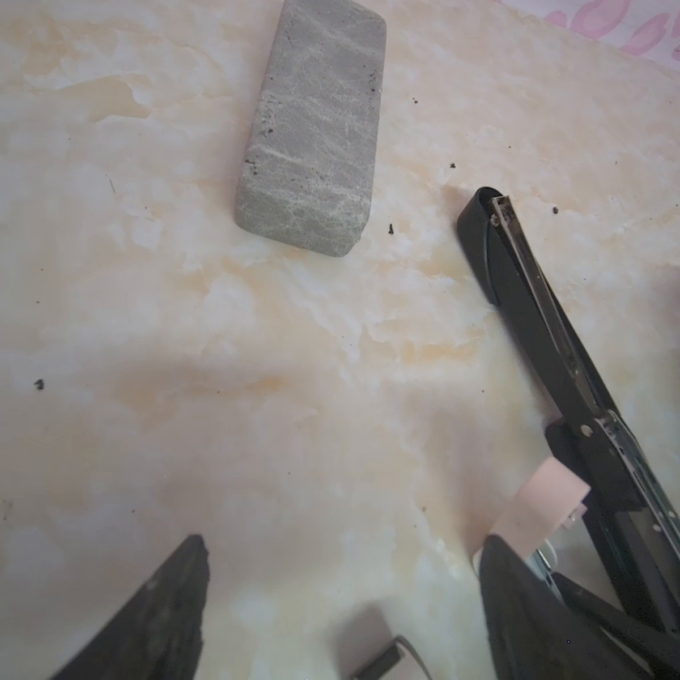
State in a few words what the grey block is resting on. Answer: a cream, marble-patterned surface
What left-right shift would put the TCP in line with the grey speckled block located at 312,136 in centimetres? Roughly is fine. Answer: left: 1
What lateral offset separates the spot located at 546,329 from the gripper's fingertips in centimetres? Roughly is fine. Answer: right: 12
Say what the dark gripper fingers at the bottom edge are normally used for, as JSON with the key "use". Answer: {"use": "grasping and holding objects"}
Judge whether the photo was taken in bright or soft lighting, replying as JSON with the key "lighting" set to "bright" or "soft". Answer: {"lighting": "soft"}
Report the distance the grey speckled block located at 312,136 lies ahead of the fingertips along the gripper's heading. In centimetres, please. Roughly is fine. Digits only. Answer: 16
